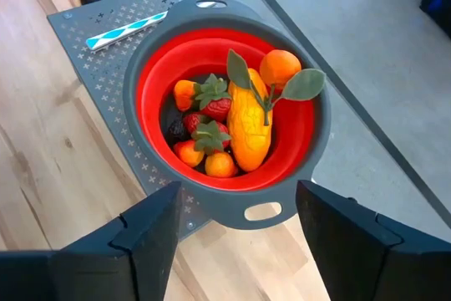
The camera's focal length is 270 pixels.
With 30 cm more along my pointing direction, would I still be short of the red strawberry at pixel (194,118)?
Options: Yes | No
No
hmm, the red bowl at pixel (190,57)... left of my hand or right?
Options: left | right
left
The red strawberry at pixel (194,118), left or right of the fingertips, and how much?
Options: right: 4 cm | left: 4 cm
left: 4 cm
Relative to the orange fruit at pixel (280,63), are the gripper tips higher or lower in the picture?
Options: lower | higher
lower
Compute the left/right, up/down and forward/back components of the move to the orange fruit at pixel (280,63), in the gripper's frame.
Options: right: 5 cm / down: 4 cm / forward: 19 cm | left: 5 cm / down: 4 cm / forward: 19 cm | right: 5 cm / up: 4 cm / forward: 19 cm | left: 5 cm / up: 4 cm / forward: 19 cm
right: 5 cm / up: 4 cm / forward: 19 cm
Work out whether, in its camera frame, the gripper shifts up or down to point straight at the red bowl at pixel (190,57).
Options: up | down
up
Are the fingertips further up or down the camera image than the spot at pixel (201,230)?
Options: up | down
up
